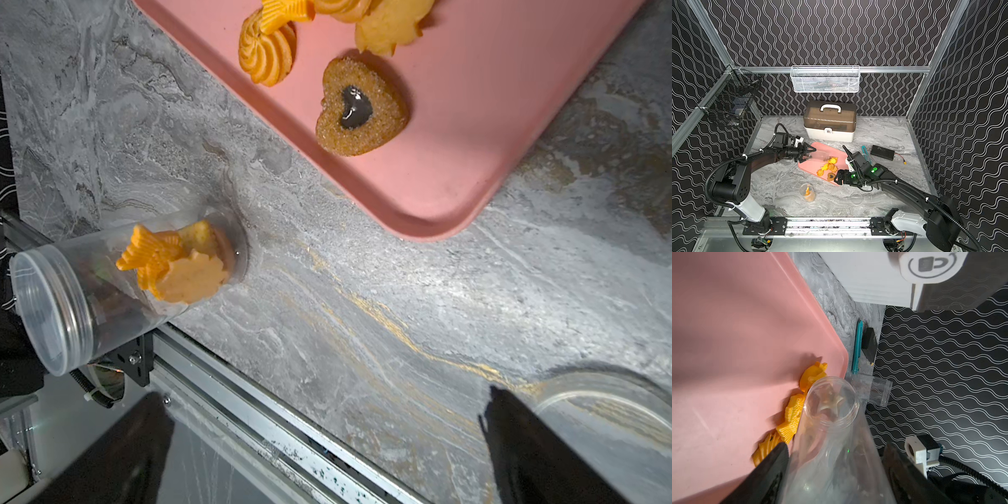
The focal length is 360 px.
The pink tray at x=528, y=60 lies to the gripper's right.
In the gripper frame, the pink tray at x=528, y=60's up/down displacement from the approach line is 0.07 metres up.
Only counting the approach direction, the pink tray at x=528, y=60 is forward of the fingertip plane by 0.10 metres.
